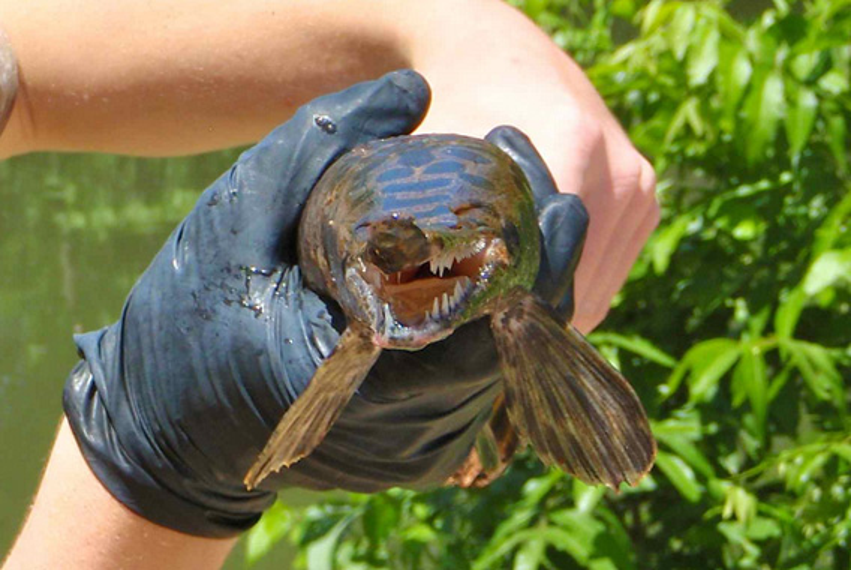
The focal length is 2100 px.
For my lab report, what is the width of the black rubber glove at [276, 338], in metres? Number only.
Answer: 0.110
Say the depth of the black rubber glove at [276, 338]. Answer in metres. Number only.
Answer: 0.641
